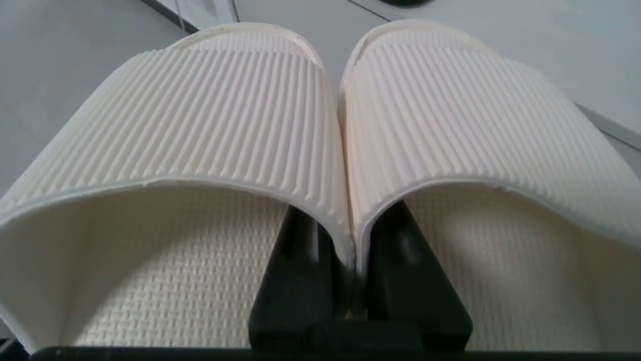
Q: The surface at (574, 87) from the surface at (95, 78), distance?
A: 1.530m
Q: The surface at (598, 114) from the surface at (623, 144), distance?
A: 0.032m
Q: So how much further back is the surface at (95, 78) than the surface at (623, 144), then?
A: 1.018m
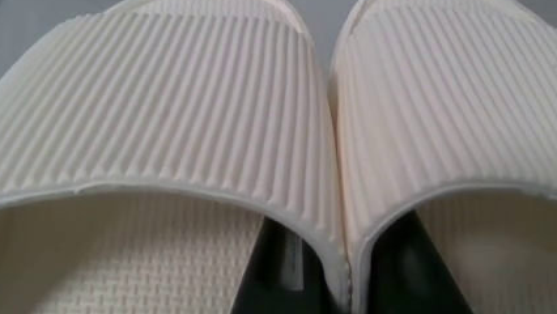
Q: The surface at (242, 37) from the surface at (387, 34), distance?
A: 0.044m
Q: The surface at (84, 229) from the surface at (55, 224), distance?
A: 0.008m
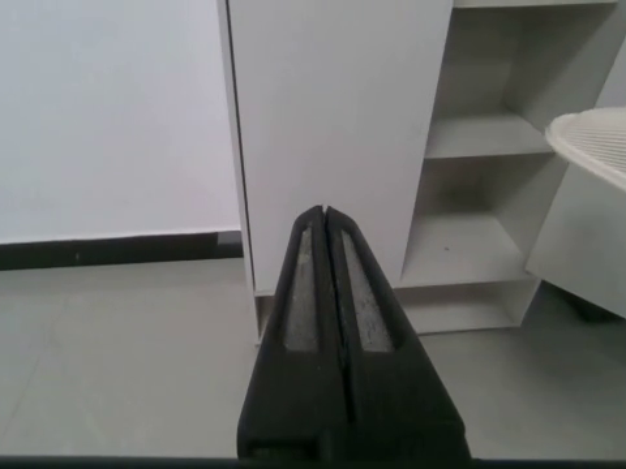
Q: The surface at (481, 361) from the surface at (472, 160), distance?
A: 0.423m
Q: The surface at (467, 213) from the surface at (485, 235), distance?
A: 0.066m
